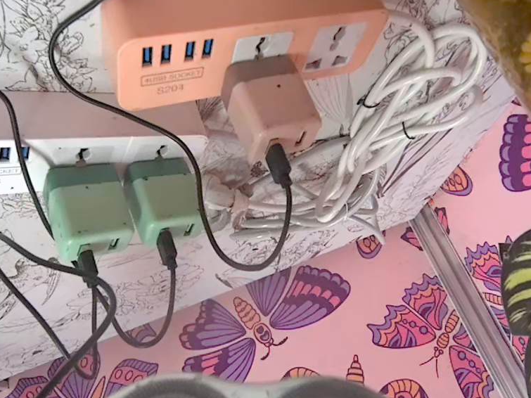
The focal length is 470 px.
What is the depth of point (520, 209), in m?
0.64
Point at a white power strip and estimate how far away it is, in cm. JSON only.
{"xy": [69, 133], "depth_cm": 25.9}
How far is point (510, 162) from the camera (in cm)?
63.1
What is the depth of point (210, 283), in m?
0.68
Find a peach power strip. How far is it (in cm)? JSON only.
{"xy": [177, 30], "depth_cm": 22.8}
